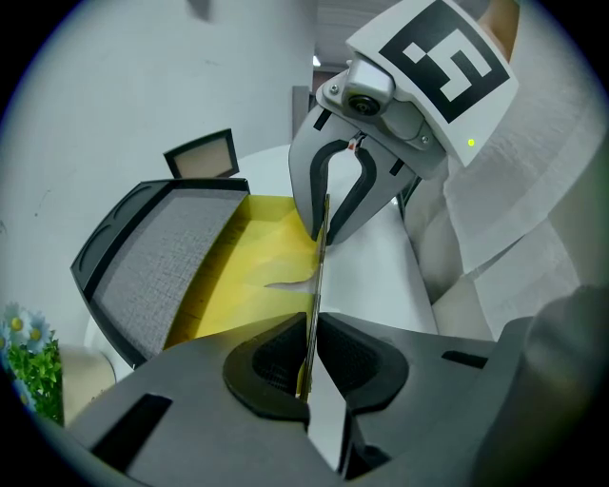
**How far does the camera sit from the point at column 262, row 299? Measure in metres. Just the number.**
0.150

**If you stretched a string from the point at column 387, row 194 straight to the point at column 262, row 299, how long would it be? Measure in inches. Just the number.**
6.4

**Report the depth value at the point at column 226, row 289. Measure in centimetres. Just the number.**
14.6

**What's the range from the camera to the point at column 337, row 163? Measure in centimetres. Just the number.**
40.8

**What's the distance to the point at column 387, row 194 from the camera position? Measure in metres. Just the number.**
0.108

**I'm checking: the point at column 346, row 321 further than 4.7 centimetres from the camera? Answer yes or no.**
yes

